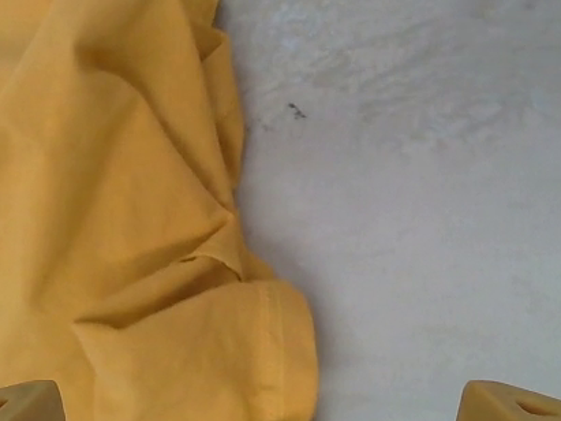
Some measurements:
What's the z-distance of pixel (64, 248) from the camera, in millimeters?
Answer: 215 millimeters
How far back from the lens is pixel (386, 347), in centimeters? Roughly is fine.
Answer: 23 centimeters
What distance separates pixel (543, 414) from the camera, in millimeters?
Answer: 80 millimeters
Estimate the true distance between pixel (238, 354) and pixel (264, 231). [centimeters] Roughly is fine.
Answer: 6 centimeters
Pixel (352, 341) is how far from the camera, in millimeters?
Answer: 233 millimeters
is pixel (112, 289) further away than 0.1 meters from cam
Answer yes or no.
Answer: Yes
